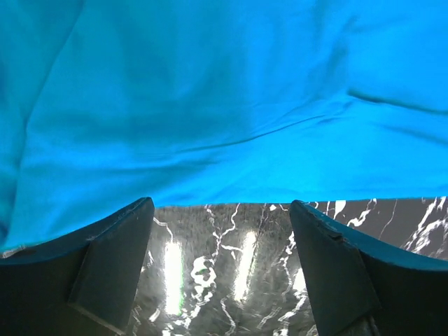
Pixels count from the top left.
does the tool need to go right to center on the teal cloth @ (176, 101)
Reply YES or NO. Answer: NO
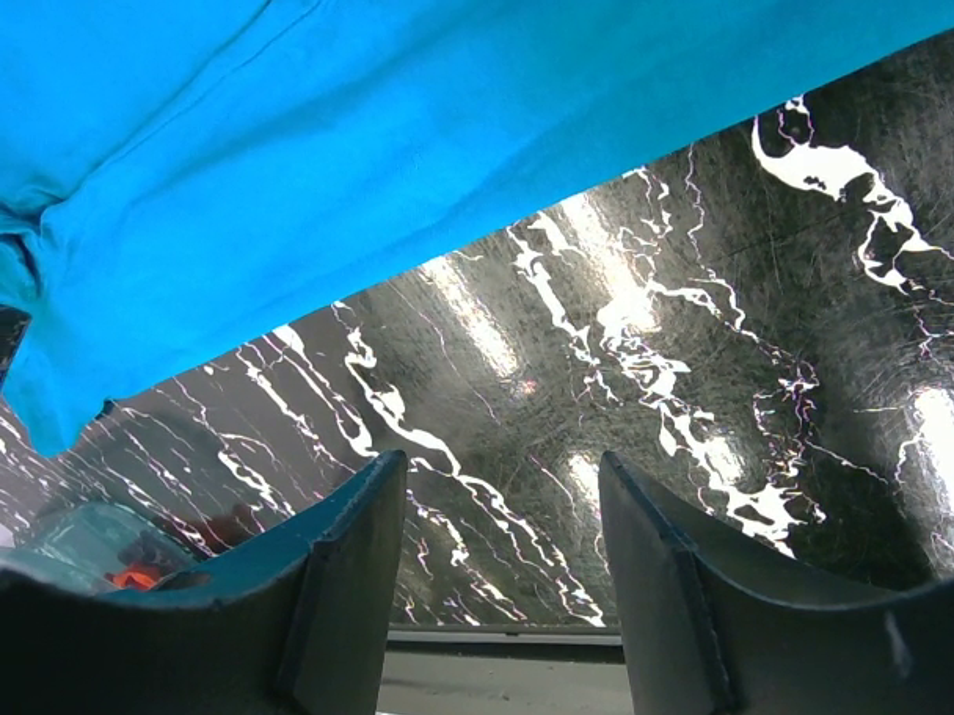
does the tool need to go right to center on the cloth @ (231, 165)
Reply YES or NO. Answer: NO
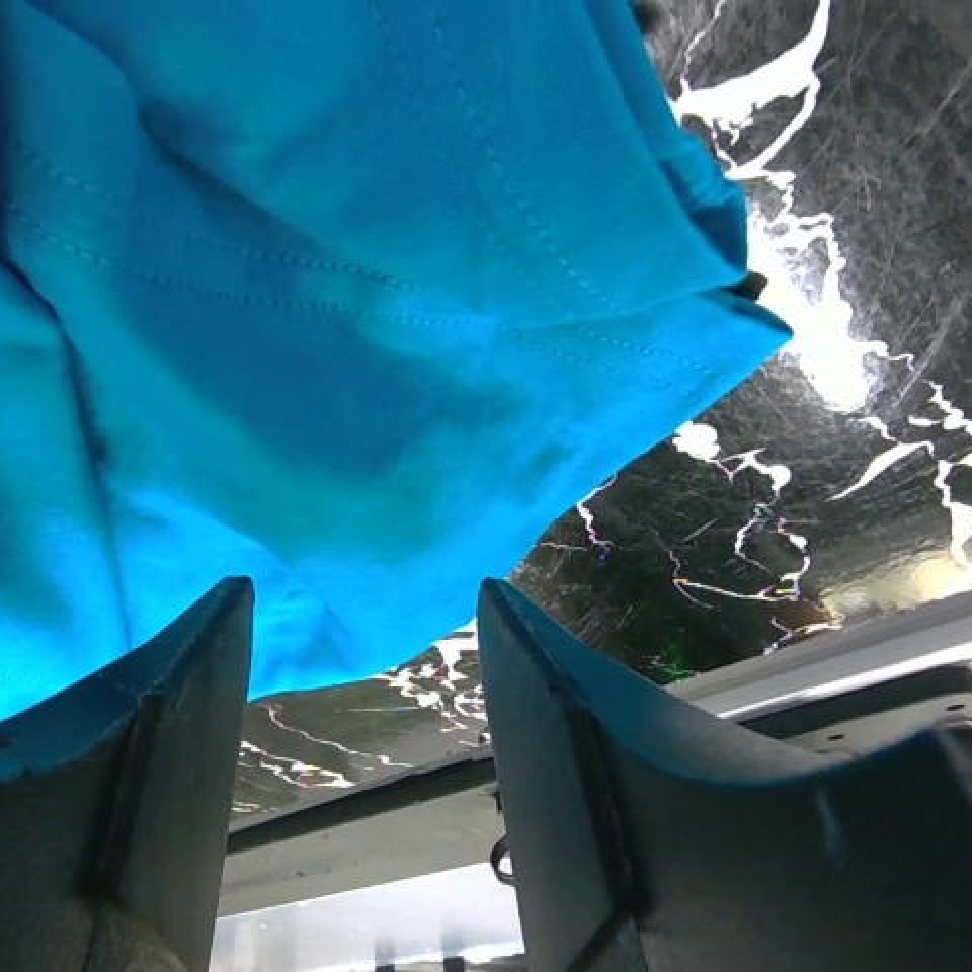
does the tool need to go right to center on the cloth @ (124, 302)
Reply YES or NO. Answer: NO
